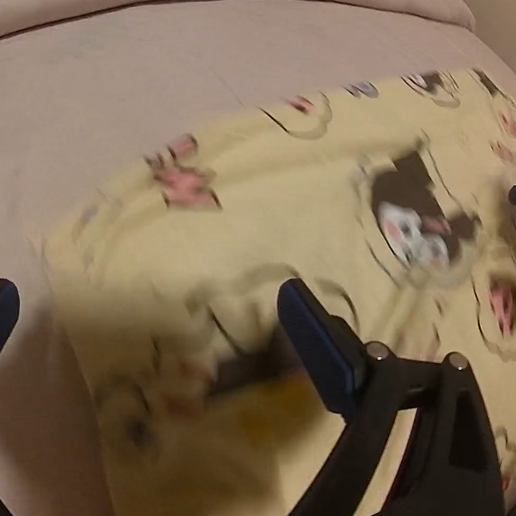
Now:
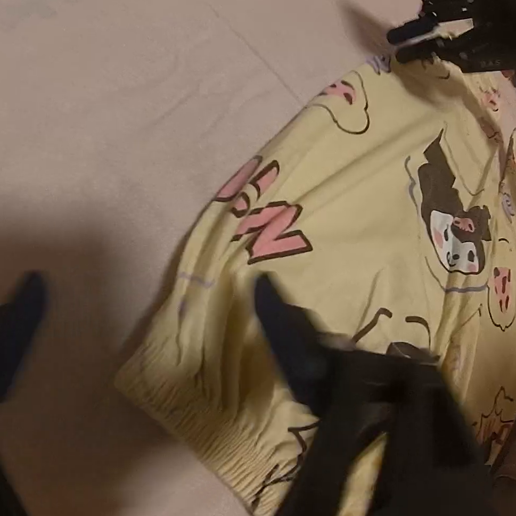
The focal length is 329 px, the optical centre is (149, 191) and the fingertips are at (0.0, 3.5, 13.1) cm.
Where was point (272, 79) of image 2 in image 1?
[228, 98]
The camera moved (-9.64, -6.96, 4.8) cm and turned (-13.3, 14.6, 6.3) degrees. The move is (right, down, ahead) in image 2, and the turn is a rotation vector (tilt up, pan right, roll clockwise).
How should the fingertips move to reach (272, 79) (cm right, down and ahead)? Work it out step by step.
Same point in image 1: (228, 98)
Lens distortion: significant, but it mostly cancels in the depth
Without the rotation = (228, 98) rotated by (13.3, -14.6, -6.3) degrees = (130, 7)
Parallax in x = 130 - 272 = -142 px
Pixels from centre = 130 - 149 = -19 px
Depth = (focal length · move right - pixels from centre · move ahead) / parallax = (329 · (-9.64) - (-19) · 4.8) / (-142) = (-3171.56 - (-91.2)) / (-142) = -3080.36 / (-142) = 21.7 cm
Right of the camera ≈ 8.9 cm
Down from the camera ≈ -8.1 cm
Offset = (right, down, depth) - fingertips = (8.9, -8.1, 21.7) - (0.0, 3.5, 13.1) = (8.9, -11.6, 8.6) cm
Is that point where the fingertips would close? no
